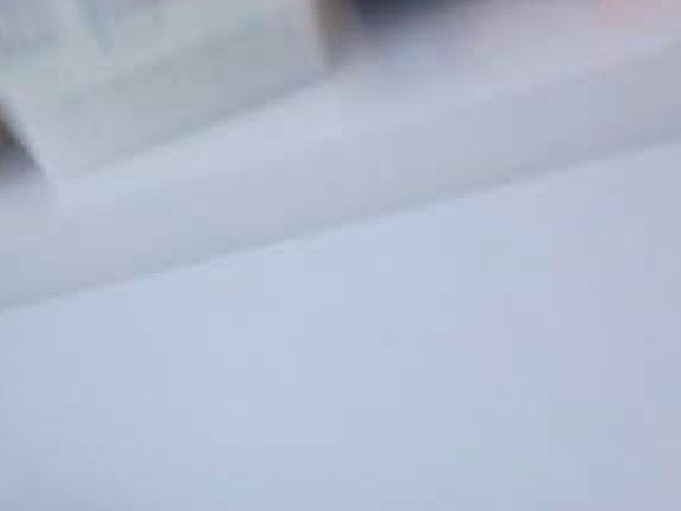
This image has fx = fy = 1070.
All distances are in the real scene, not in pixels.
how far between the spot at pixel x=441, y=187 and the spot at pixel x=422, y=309 around 0.031 m
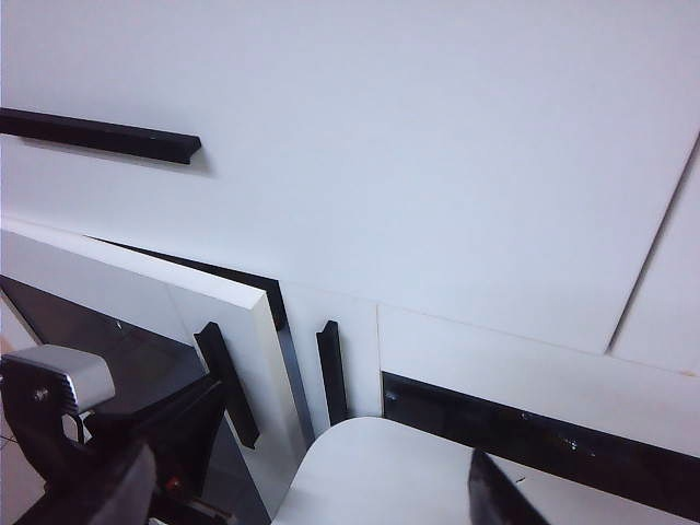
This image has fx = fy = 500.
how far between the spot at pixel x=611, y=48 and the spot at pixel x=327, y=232 around 0.162 m
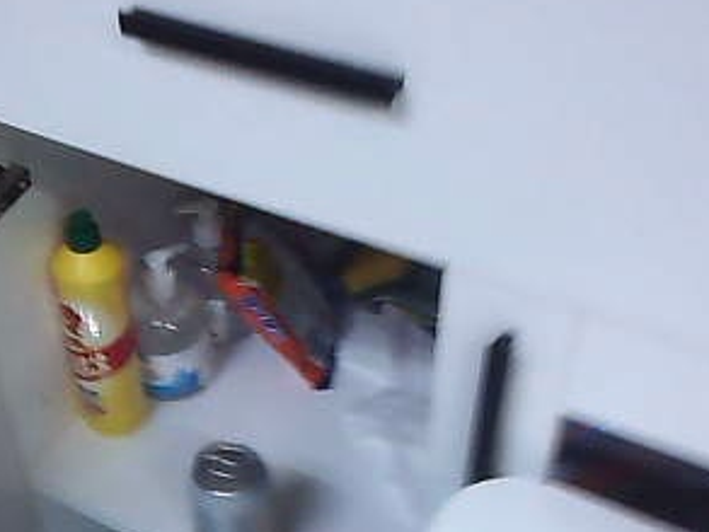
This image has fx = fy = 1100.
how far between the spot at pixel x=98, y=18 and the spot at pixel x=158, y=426 around 0.518 m
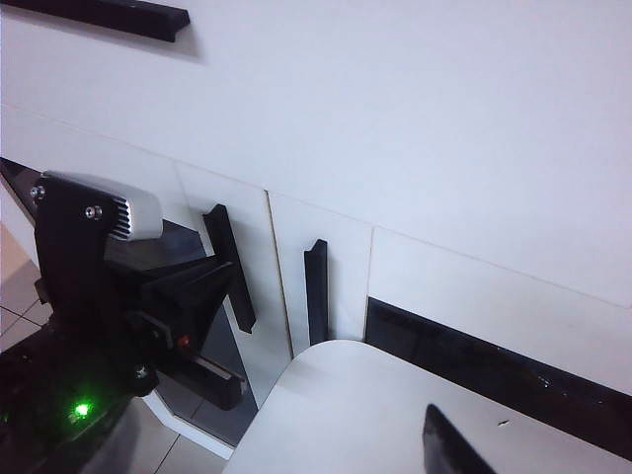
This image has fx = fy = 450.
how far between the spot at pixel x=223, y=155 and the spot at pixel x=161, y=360 around 0.124 m
